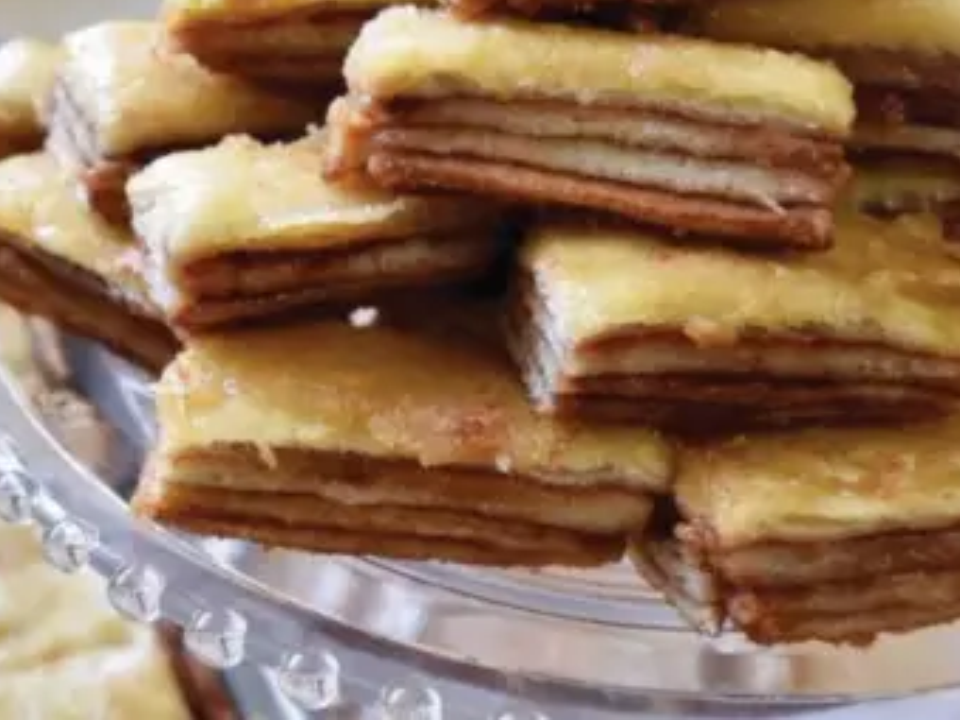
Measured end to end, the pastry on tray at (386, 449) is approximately fifty-five millimetres.
